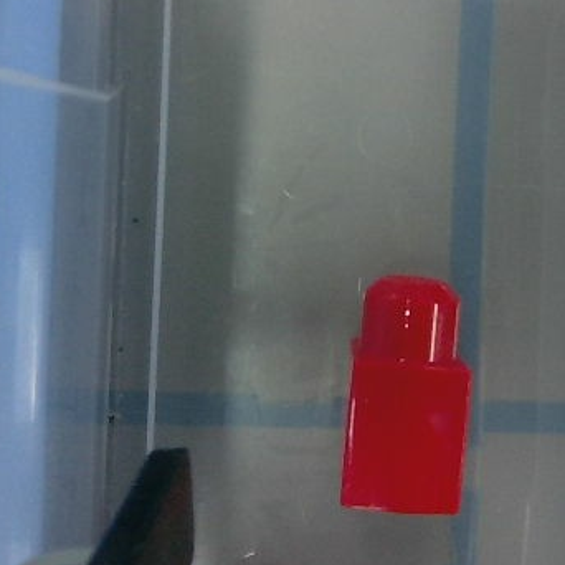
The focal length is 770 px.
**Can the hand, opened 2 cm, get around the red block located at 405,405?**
No.

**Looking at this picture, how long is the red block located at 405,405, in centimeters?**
6.1 cm.

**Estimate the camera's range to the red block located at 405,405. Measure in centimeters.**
19.2 cm.

